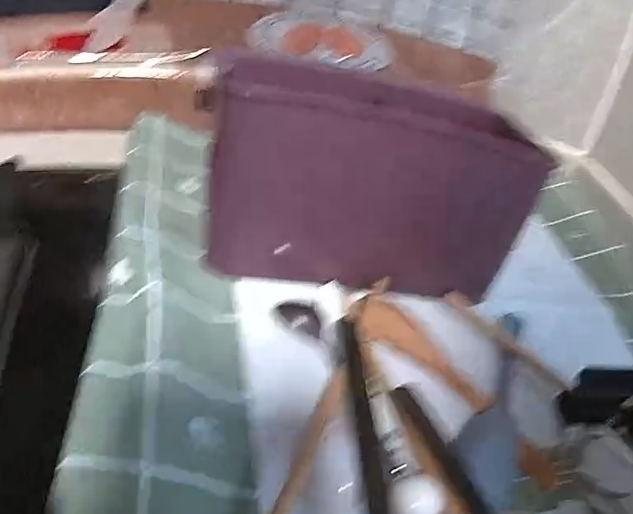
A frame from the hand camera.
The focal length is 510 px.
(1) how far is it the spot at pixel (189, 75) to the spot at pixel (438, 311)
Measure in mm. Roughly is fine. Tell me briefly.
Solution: Best guess: 259 mm.
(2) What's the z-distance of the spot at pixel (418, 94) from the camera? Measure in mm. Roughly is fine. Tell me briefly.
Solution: Around 299 mm.
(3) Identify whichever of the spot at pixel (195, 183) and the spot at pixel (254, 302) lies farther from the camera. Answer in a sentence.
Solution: The spot at pixel (195, 183) is the more distant one.
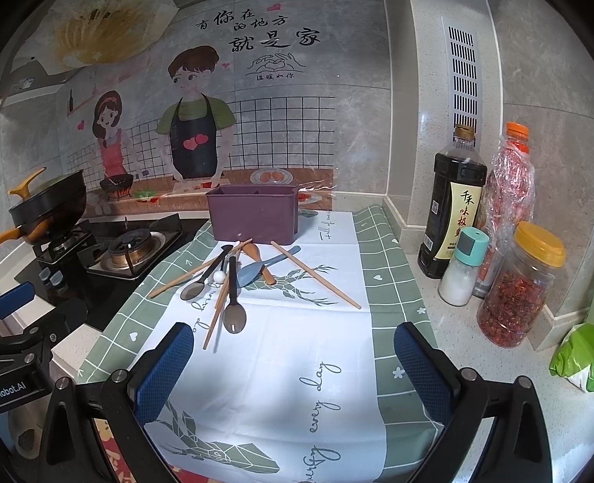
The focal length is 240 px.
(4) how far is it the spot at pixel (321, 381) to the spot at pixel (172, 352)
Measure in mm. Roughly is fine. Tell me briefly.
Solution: Best guess: 192 mm.
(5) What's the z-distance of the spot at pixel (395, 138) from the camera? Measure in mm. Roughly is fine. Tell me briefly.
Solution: Around 500 mm.
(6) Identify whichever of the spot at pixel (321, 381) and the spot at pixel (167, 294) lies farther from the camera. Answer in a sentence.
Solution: The spot at pixel (167, 294) is the more distant one.
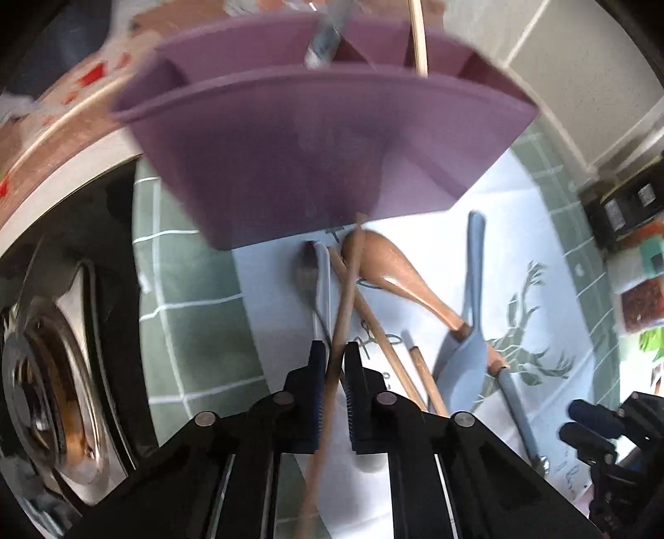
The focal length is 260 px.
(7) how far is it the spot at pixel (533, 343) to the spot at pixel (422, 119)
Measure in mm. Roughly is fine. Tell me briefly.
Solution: Best guess: 188 mm.
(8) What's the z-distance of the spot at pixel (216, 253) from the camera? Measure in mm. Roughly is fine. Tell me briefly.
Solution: Around 141 mm.
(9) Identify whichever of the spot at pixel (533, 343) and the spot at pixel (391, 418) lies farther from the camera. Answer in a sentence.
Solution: The spot at pixel (533, 343) is the more distant one.
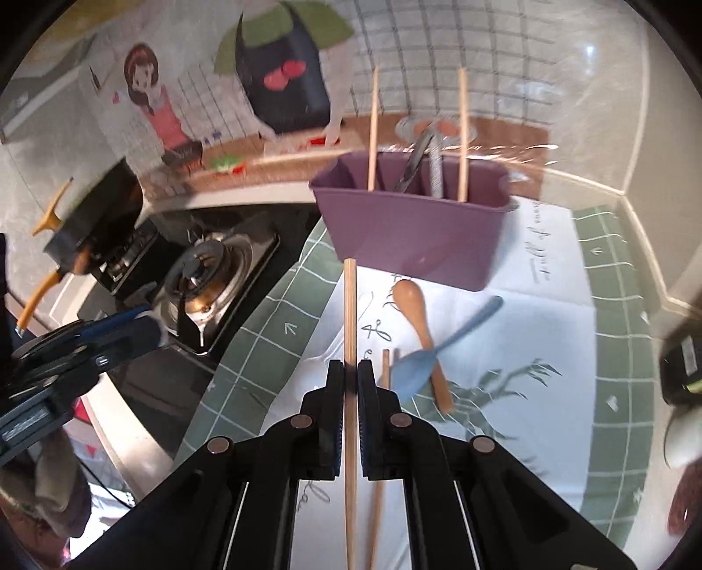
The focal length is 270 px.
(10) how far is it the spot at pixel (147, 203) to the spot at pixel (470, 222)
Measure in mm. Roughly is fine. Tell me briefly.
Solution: Best guess: 1109 mm.
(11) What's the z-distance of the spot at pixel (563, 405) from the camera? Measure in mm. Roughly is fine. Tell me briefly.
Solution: Around 169 mm.
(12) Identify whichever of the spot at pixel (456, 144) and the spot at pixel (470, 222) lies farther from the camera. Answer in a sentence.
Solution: The spot at pixel (456, 144) is the more distant one.
